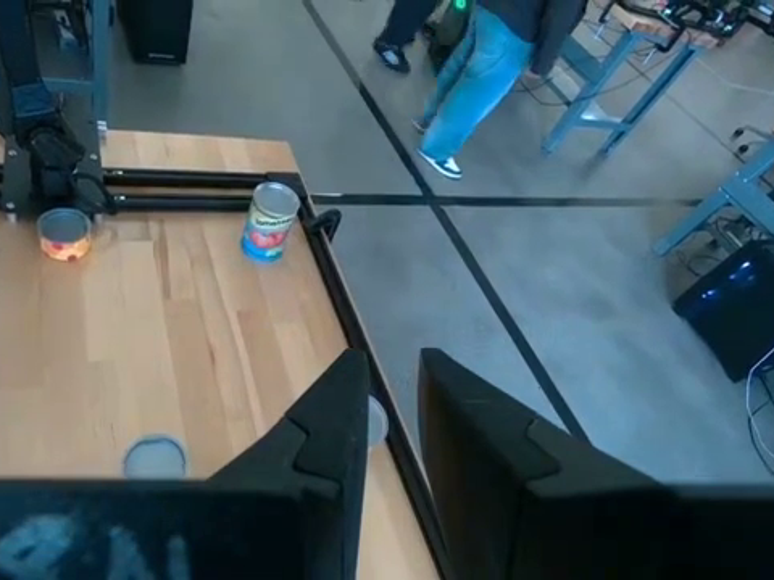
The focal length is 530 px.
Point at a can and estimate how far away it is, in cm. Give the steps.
Pixel: (274, 198)
Edge pixels: (259, 260), (280, 184)
Span in pixels = sqrt((280 - 259)**2 + (260 - 184)**2) = 79 px
Actual span ~ 11.7 cm
Depth = focal length * actual span / span in pixels = 530 * 11.7 / 79 = 78.5 cm
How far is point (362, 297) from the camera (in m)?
2.00
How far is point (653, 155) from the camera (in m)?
3.82
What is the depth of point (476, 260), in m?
2.38
